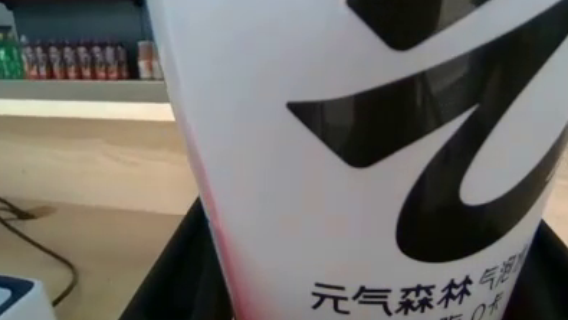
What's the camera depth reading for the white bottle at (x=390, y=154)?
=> roughly 56 millimetres
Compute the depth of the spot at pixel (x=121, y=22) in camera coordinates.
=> roughly 2378 millimetres
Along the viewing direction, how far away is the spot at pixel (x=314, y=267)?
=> roughly 67 millimetres
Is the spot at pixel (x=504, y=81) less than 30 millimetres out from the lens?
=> no
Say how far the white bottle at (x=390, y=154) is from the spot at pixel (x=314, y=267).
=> roughly 21 millimetres
